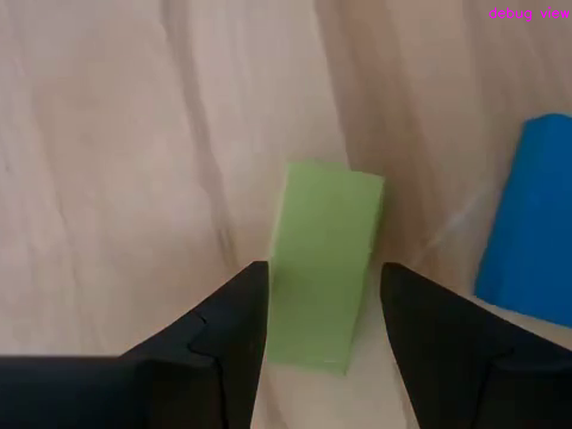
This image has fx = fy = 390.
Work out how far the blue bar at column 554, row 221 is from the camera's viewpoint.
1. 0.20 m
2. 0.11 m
2. 0.11 m
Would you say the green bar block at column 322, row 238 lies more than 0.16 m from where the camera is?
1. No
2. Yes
1. No
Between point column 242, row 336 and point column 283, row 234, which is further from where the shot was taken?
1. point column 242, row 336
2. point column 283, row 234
2. point column 283, row 234
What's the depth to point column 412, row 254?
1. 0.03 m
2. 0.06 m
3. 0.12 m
3. 0.12 m
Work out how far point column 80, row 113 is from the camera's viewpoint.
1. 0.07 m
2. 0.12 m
2. 0.12 m
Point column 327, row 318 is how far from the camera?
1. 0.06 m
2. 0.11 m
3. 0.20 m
2. 0.11 m
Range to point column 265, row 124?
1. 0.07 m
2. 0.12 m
2. 0.12 m
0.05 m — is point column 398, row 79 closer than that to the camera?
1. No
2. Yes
1. No
